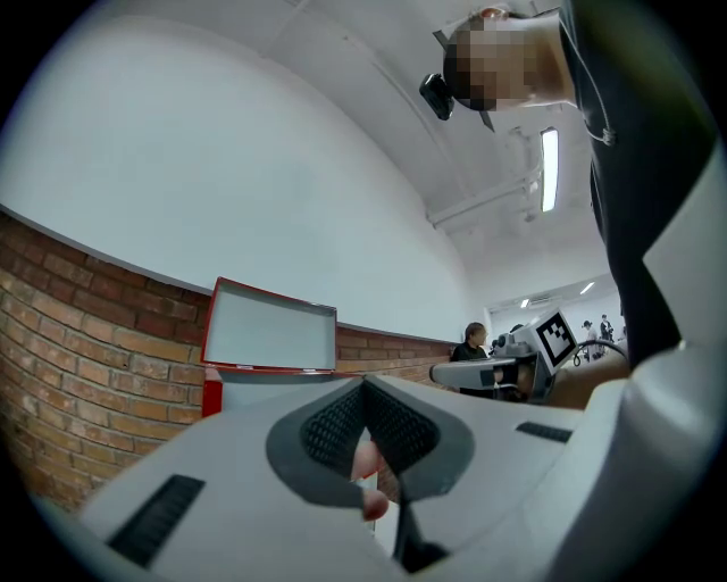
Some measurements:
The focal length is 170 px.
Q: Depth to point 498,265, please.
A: about 106.0 in
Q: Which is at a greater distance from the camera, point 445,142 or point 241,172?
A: point 445,142
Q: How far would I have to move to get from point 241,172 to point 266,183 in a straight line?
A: about 3.6 in
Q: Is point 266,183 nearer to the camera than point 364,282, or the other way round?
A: point 266,183
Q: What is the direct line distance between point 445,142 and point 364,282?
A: about 72.0 in
